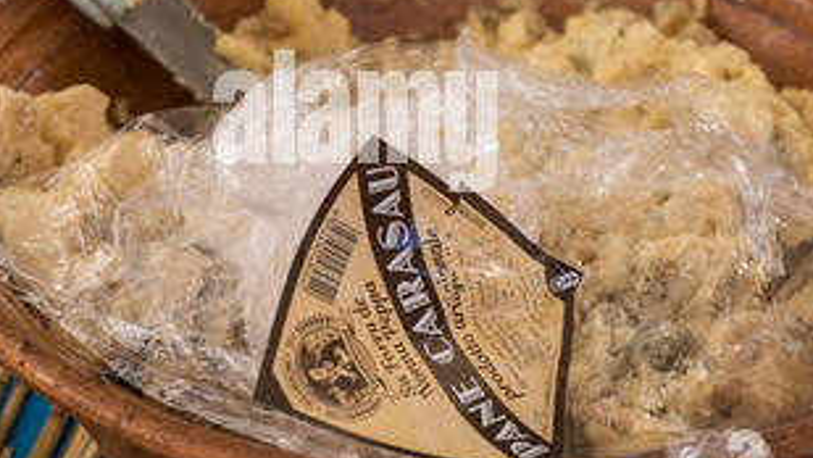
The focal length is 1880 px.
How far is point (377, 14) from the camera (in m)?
0.765
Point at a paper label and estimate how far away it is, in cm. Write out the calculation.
Position in the image: (424, 322)
Endpoints: (311, 227), (561, 438)
Size in the image = sqrt((561 - 311)^2 + (438 - 227)^2) = 327 px
Actual size ≈ 10.5 cm
Distance from the camera = focal length * actual size / size in the image = 1880 * 10.5 / 327 = 60.4 cm
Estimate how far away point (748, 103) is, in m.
0.675
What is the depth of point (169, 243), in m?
0.638
